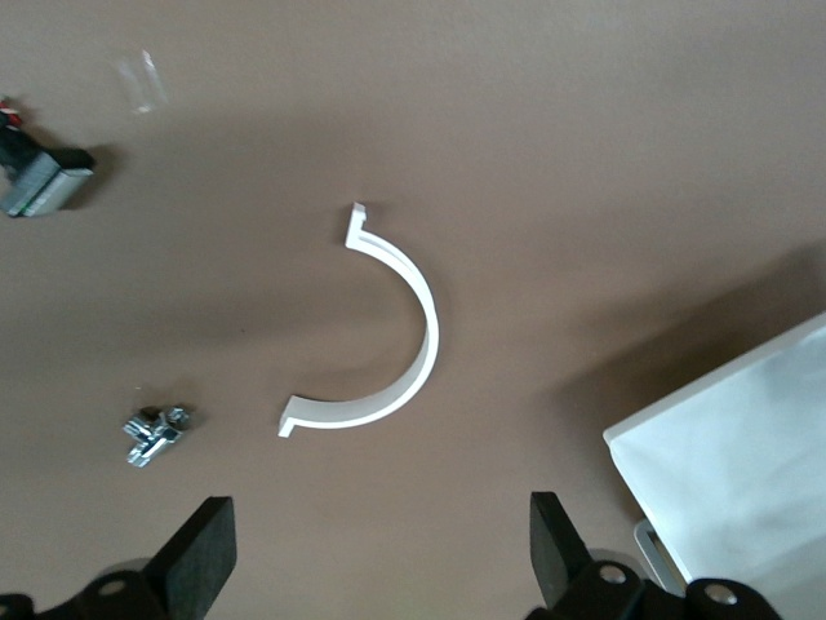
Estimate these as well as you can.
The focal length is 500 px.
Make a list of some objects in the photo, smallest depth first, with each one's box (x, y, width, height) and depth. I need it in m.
clear plastic piece: [115, 49, 53, 65]; 0.301 m
shiny metal connector: [123, 406, 67, 62]; 0.398 m
white curved plastic part: [279, 203, 160, 234]; 0.403 m

